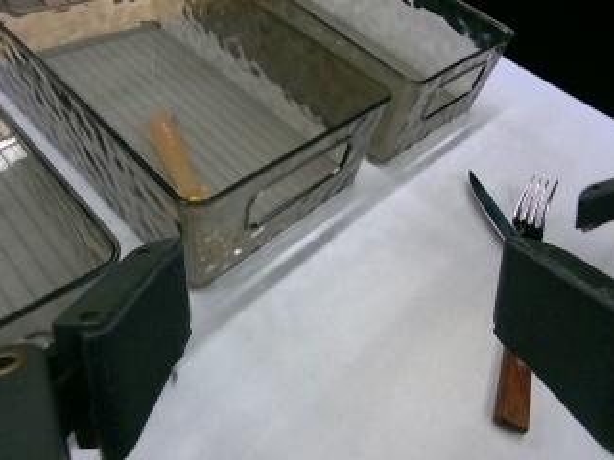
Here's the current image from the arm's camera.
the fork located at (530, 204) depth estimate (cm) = 33.2
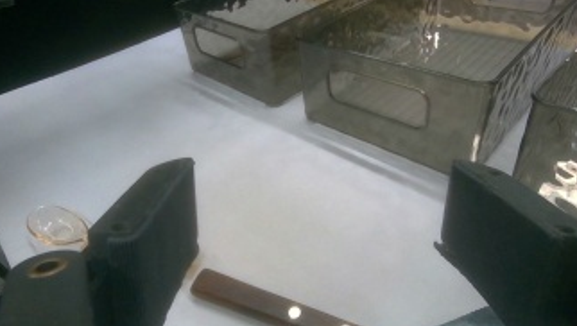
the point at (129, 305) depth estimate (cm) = 6.6
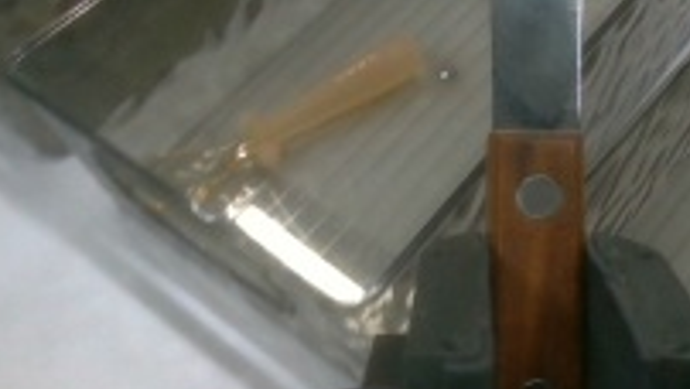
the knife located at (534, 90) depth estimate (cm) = 9.0
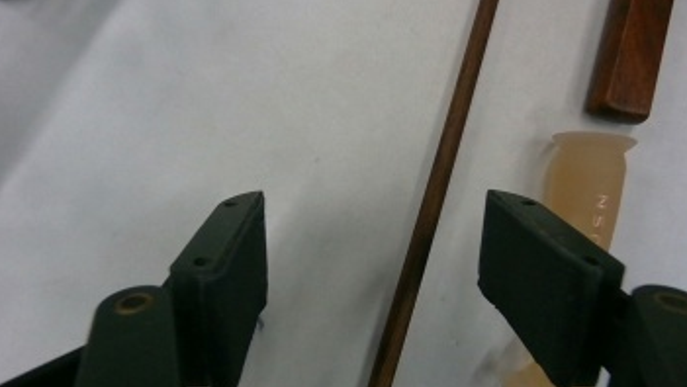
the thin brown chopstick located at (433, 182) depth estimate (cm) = 12.9
